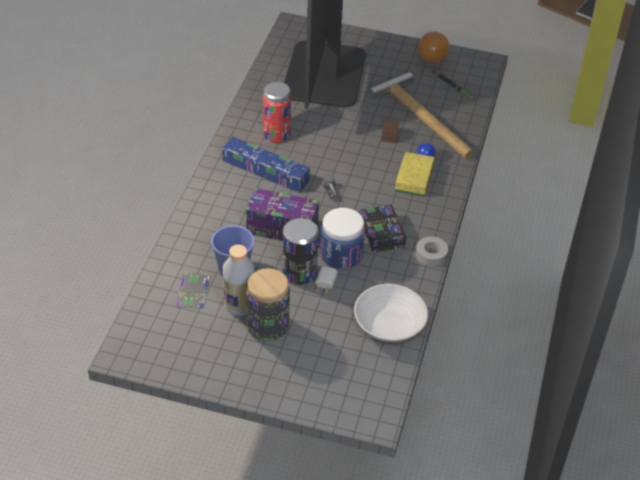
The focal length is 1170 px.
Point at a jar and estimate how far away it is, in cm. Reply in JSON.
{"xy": [276, 112], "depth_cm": 246.4}
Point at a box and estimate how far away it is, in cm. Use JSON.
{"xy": [266, 164], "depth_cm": 242.5}
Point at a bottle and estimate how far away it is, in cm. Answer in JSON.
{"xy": [236, 280], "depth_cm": 211.9}
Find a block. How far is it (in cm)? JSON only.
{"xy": [390, 132], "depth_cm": 252.4}
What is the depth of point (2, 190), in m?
3.429
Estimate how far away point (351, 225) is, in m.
2.231
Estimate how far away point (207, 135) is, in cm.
362.9
